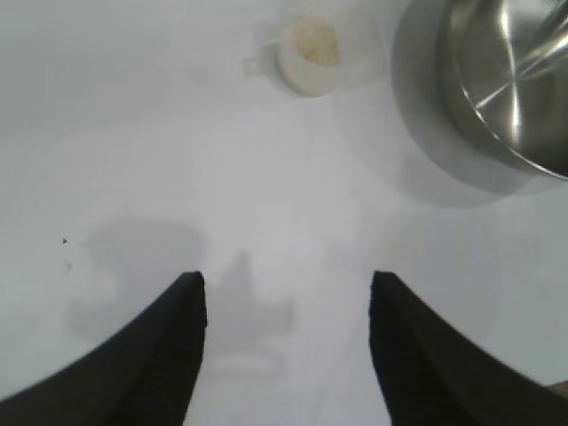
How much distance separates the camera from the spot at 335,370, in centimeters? 36.8 cm.
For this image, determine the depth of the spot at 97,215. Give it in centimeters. 35.7 cm.
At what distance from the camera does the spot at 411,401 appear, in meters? 0.092 m.
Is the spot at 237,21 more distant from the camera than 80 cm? No.
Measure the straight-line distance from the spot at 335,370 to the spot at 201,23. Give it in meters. 0.304 m.
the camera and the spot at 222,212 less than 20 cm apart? No.
